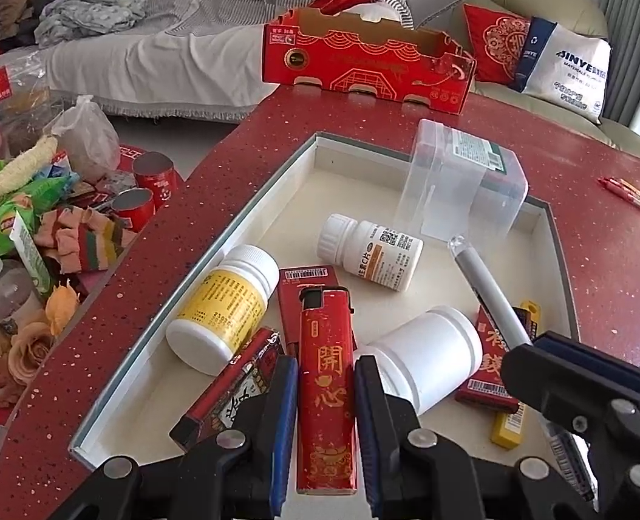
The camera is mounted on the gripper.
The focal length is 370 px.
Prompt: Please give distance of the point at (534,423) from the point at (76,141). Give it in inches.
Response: ~28.1 inches

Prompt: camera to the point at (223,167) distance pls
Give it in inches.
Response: ~12.2 inches

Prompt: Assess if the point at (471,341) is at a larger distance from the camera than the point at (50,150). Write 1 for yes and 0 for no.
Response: 0

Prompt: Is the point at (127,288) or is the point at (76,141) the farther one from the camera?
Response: the point at (76,141)

